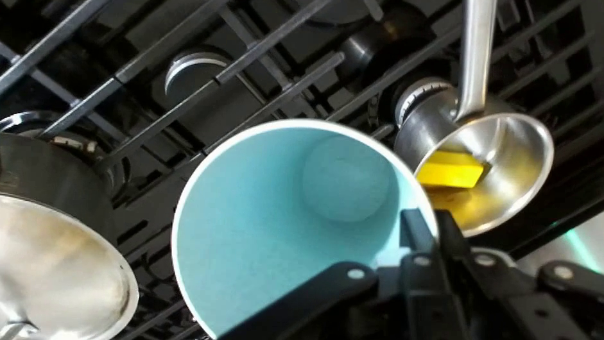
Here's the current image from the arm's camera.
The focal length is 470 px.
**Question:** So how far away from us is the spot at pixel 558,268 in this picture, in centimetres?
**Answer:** 11.5 centimetres.

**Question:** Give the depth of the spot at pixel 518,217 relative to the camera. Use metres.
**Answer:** 0.585 metres.

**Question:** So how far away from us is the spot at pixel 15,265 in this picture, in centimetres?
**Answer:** 35.4 centimetres.

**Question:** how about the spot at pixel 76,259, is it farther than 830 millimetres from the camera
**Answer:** Nope.

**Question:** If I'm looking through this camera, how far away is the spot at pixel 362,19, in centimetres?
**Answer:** 42.7 centimetres.

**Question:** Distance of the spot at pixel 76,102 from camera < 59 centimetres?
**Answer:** Yep.

